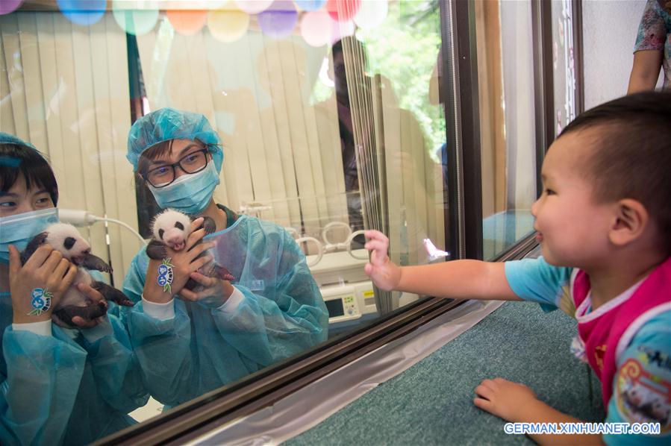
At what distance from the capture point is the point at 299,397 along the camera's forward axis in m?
0.71

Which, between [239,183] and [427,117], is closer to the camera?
[239,183]

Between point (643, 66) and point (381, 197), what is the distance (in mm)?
872

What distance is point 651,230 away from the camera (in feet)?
1.62

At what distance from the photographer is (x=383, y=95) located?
4.42 feet

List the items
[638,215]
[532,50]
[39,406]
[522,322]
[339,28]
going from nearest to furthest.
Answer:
[638,215] → [39,406] → [522,322] → [339,28] → [532,50]

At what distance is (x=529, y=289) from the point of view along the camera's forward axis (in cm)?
68

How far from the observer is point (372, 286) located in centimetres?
133

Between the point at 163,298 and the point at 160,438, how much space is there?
27cm

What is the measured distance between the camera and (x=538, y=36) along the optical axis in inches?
78.5

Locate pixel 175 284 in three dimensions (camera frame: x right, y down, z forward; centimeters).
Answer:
(-31, 12, 81)

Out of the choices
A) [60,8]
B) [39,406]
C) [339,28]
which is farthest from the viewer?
[339,28]

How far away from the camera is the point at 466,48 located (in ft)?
3.87

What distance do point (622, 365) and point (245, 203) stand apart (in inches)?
34.0

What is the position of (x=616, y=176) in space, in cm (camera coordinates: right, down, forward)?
(33, -6, 48)

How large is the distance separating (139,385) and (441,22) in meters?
1.23

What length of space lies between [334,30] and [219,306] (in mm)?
984

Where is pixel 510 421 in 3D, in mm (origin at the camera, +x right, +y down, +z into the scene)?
(271, 306, 631)

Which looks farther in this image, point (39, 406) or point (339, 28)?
point (339, 28)

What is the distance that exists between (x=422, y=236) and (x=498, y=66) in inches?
39.6

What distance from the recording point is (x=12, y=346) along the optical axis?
0.66 metres

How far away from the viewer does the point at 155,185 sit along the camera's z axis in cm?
80

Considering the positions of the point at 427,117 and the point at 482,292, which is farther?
the point at 427,117
